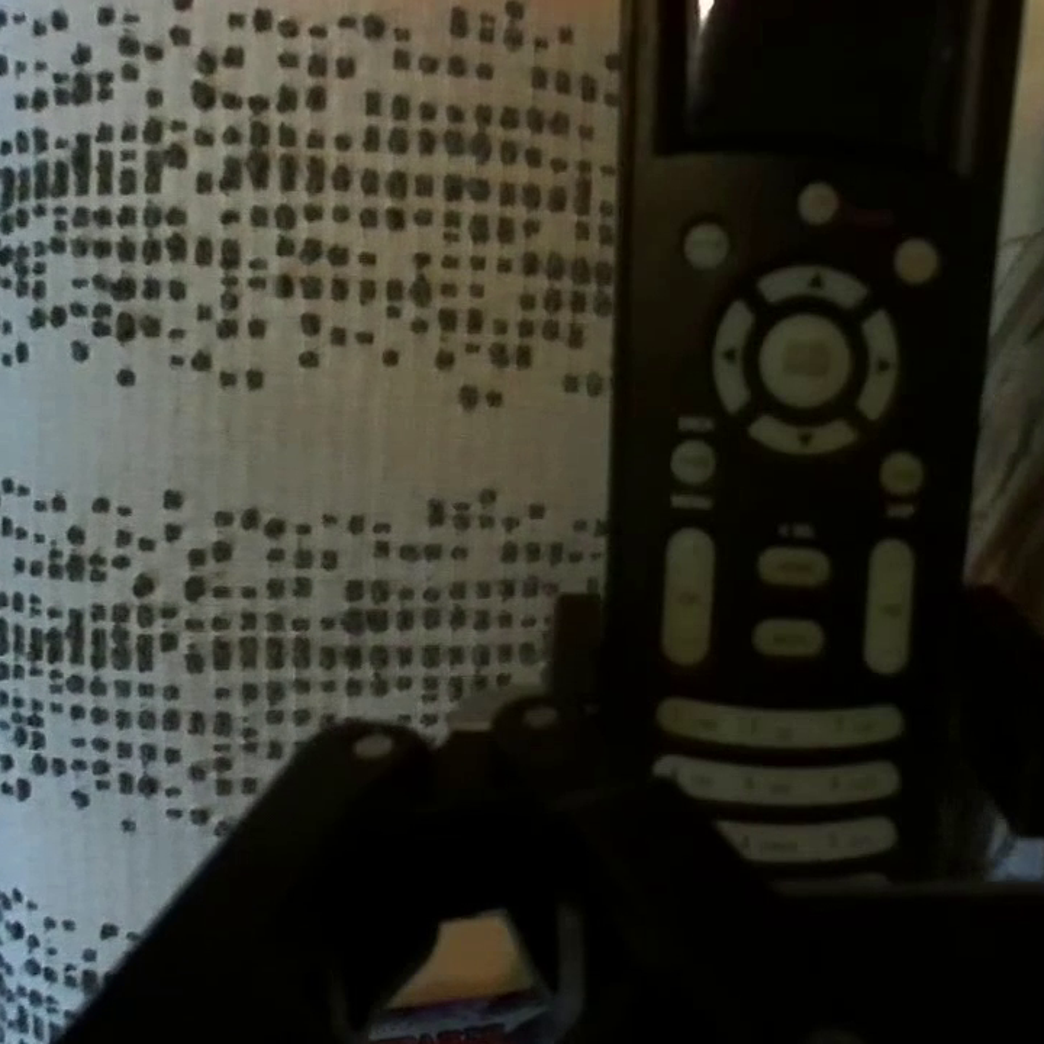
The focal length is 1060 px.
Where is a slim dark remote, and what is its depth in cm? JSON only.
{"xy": [818, 106], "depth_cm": 12.5}
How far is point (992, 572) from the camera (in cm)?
17.4
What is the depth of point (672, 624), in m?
0.14
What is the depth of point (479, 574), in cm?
27.6
